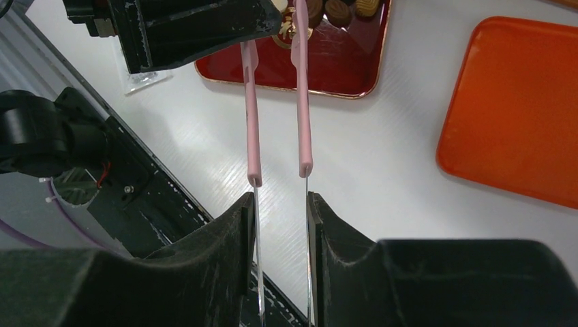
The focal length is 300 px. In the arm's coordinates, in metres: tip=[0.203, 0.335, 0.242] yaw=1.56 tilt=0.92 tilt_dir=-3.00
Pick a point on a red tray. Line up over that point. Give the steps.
Red tray: at (345, 49)
Spot straight below the gripper: (326, 183)
Gap right in the picture ≈ 0.025 m
Gap up in the picture ≈ 0.169 m
Picture right, in the arm's axes = (cos(yaw), sin(yaw)) = (cos(1.56), sin(1.56)) = (0.011, 1.000)
Picture up, in the arm's axes = (-sin(yaw), cos(yaw)) = (-1.000, 0.011)
Move = gap right · picture right + gap up · picture up = 0.025 · (0.011, 1.000) + 0.169 · (-1.000, 0.011) = (-0.169, 0.027) m
Target = tip + move = (0.203, 0.335) + (-0.169, 0.027) = (0.034, 0.362) m
Distance to move = √((-0.169)² + 0.027²) = 0.171 m
Already lined up (within 0.02 m)? 0.171 ≥ 0.02, so no
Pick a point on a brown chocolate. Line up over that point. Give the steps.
Brown chocolate: at (338, 20)
Spot straight below the gripper: (326, 183)
Gap right in the picture ≈ 0.017 m
Gap up in the picture ≈ 0.201 m
Picture right, in the arm's axes = (cos(yaw), sin(yaw)) = (cos(1.56), sin(1.56)) = (0.011, 1.000)
Picture up, in the arm's axes = (-sin(yaw), cos(yaw)) = (-1.000, 0.011)
Move = gap right · picture right + gap up · picture up = 0.017 · (0.011, 1.000) + 0.201 · (-1.000, 0.011) = (-0.201, 0.019) m
Target = tip + move = (0.203, 0.335) + (-0.201, 0.019) = (0.002, 0.354) m
Distance to move = √((-0.201)² + 0.019²) = 0.202 m
Already lined up (within 0.02 m)? 0.202 ≥ 0.02, so no
